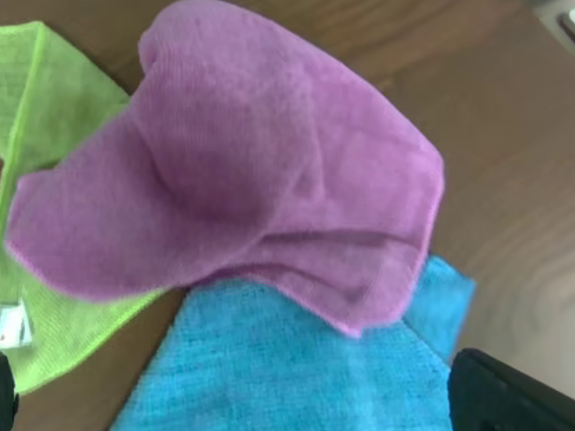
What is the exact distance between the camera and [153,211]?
220mm

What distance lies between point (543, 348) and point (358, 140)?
0.178 meters

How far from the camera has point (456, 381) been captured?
9.8 centimetres

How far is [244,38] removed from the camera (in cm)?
21.0

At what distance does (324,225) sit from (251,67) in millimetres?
111

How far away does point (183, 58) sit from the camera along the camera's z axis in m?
0.197

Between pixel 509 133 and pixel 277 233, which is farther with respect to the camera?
pixel 509 133

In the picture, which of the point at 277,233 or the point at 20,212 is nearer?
the point at 20,212

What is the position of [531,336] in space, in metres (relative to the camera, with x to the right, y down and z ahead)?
(0.153, 0.077, 0.307)

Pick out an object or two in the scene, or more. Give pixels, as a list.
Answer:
- green cloth (14, 196)

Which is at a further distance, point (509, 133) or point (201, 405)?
point (509, 133)

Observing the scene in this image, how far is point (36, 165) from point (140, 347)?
11.7 centimetres

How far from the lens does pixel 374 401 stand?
0.242m

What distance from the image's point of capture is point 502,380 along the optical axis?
0.276ft

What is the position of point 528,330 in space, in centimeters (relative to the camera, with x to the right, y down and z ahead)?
(15.2, 7.4, 30.8)

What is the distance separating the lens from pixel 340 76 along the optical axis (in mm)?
263

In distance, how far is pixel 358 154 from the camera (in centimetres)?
28.2

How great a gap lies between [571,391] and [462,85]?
0.725ft
